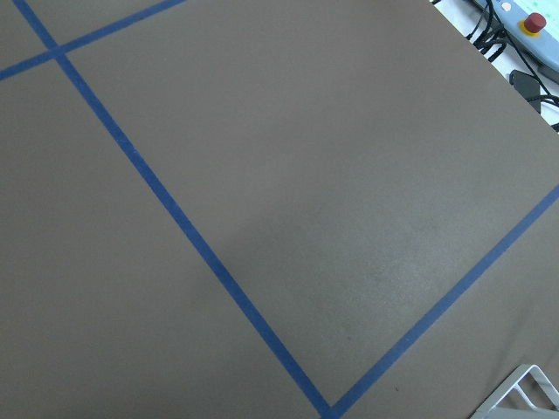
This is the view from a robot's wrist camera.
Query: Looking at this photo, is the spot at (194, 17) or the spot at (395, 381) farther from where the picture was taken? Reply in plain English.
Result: Checking the spot at (194, 17) against the spot at (395, 381), the farther from the camera turns out to be the spot at (194, 17).
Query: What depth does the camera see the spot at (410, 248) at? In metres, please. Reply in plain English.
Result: Along the camera's viewing axis, the spot at (410, 248) is 0.372 meters out.
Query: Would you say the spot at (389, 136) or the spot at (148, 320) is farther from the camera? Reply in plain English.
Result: Of the spot at (389, 136) and the spot at (148, 320), the one farther from the camera is the spot at (389, 136).
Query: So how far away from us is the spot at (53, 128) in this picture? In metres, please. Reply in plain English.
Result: The spot at (53, 128) sits 0.343 meters from the camera.
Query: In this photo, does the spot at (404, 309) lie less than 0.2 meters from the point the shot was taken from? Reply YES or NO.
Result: NO
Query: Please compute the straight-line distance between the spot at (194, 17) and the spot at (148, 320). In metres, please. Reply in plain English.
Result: The actual distance between the spot at (194, 17) and the spot at (148, 320) is close to 0.301 meters.
